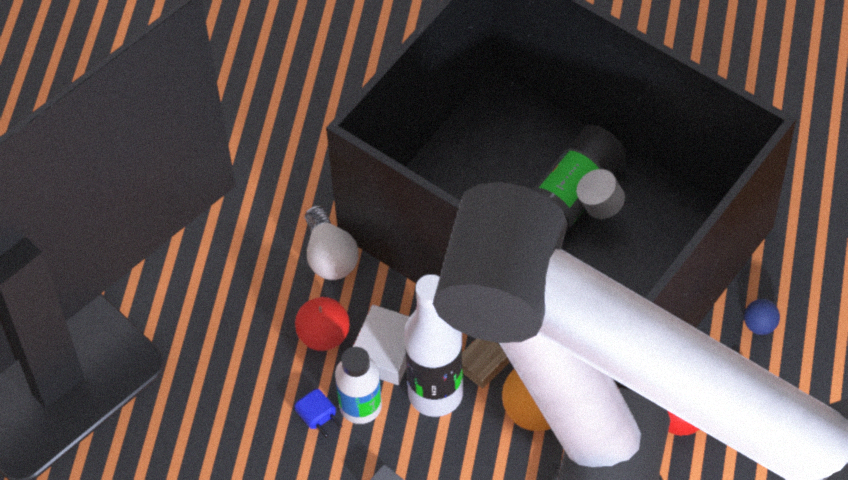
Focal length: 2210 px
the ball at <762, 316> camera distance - 2.4 m
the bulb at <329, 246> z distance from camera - 2.5 m
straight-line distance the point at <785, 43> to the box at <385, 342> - 0.6 m
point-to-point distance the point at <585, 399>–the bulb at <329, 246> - 0.5 m
